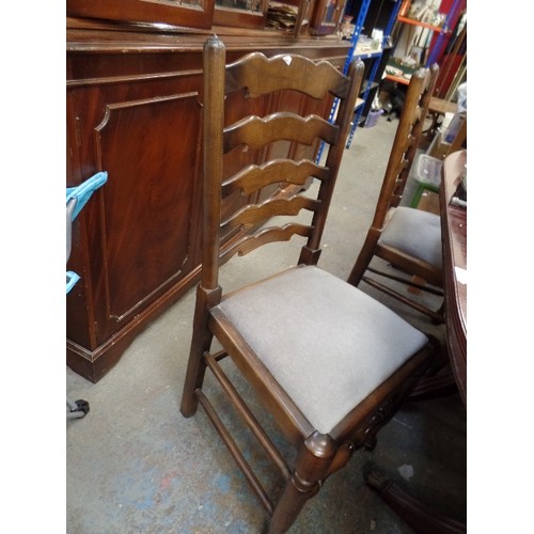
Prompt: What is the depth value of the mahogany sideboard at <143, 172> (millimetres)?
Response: 1279mm.

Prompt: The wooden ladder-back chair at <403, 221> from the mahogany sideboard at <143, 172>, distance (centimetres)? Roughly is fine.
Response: 103cm.

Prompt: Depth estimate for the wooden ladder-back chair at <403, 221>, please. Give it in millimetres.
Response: 1812mm.

